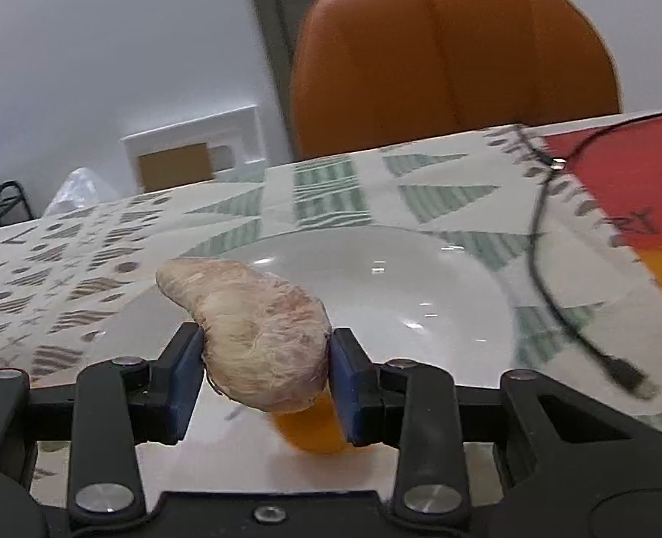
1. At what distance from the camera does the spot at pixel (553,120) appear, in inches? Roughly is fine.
30
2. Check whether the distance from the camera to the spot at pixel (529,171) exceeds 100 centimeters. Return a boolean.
false
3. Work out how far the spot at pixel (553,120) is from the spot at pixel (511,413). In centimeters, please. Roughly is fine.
79
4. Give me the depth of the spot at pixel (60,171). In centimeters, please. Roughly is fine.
185
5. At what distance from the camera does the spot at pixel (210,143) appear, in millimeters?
1776
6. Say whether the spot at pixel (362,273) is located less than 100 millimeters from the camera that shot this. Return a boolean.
false
